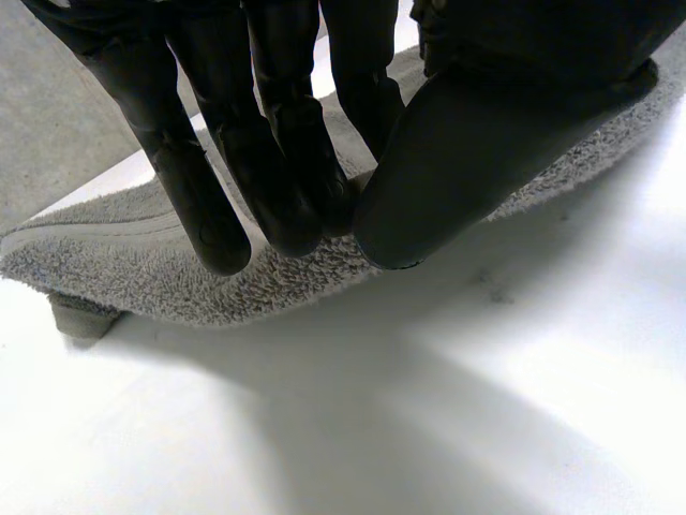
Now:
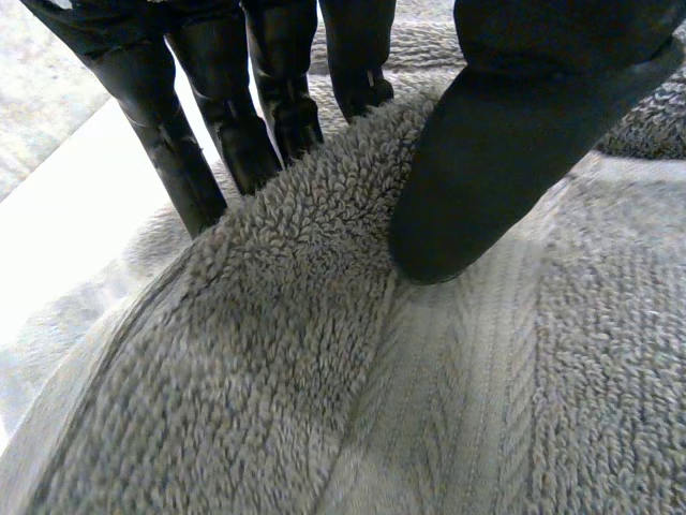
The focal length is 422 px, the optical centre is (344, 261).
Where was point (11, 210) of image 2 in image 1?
[121, 170]
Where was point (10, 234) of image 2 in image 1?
[115, 185]
